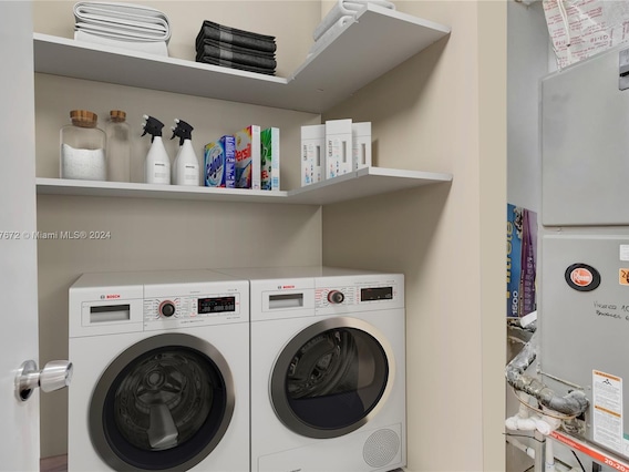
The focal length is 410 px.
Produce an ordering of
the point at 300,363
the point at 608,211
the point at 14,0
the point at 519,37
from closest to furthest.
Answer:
the point at 14,0 < the point at 608,211 < the point at 300,363 < the point at 519,37

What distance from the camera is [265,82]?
1919mm

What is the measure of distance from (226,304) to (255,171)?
2.29ft

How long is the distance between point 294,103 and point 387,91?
23.6 inches

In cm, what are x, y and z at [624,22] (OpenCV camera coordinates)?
(107, -73, 138)

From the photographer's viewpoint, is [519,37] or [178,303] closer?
[178,303]

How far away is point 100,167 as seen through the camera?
1.70 meters

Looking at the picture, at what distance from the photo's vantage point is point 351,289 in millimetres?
1594

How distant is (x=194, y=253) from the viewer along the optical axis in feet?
6.95

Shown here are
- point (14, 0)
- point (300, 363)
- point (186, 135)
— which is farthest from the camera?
point (186, 135)

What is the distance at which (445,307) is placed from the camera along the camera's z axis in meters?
1.47

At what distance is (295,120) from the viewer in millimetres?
2357

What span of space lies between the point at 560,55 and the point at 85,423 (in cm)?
208

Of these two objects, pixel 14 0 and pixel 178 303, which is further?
pixel 178 303

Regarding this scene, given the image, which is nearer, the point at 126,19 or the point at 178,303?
the point at 178,303

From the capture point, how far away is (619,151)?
3.95ft

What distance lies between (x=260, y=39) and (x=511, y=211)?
1.74m

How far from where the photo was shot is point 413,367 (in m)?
1.66

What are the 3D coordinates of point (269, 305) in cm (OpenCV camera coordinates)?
(-16, 26, 150)

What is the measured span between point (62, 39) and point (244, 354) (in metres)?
1.35

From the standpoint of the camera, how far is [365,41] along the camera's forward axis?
1.51 meters

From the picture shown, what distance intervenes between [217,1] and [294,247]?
4.48ft

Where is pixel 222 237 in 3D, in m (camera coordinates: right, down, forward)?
(-0.49, 0.01, 2.17)
